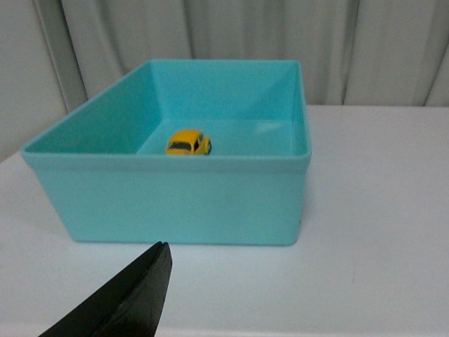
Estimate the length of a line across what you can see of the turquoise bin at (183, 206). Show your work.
Actual size ~ 24.5 cm
Edges: (24, 148), (310, 154)
Size in the image = sqrt((310 - 24)**2 + (154 - 148)**2) = 286 px
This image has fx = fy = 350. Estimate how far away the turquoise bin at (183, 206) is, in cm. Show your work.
Depth = focal length * actual size / size in the image = 350 * 24.5 / 286 = 30.0 cm
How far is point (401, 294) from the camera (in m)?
0.307
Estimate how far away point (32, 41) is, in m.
0.539
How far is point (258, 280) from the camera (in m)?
0.318
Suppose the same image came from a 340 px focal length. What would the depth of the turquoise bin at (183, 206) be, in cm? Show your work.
Depth = focal length * actual size / size in the image = 340 * 24.5 / 286 = 29.1 cm
